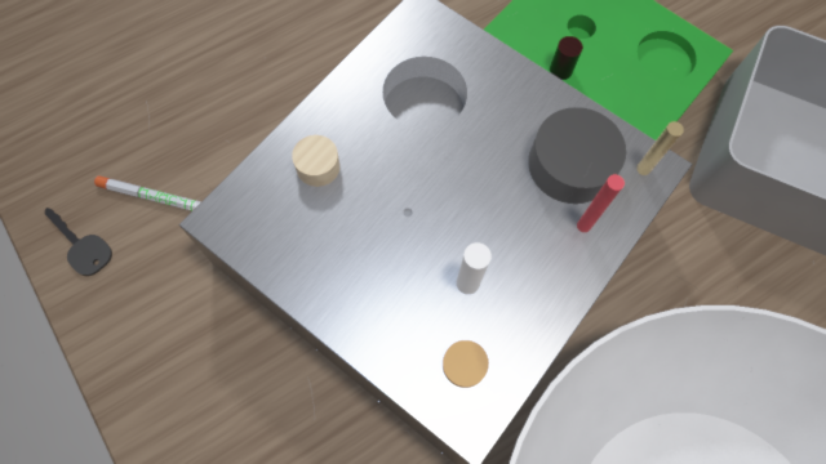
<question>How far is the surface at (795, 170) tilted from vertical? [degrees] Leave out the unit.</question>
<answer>90</answer>
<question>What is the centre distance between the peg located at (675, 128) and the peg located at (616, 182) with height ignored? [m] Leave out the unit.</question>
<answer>0.051</answer>
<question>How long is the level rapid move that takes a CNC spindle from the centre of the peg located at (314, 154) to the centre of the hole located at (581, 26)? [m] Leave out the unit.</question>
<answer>0.216</answer>
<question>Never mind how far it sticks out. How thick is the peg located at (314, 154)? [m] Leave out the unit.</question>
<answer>0.025</answer>
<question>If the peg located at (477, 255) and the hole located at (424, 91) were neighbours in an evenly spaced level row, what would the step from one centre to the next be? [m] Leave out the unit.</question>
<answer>0.119</answer>
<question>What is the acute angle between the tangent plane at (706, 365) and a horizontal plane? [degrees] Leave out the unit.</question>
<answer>50</answer>
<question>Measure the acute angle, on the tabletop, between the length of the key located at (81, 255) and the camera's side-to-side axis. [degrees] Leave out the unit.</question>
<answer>44</answer>
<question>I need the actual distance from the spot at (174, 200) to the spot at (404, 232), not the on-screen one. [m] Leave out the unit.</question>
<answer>0.167</answer>
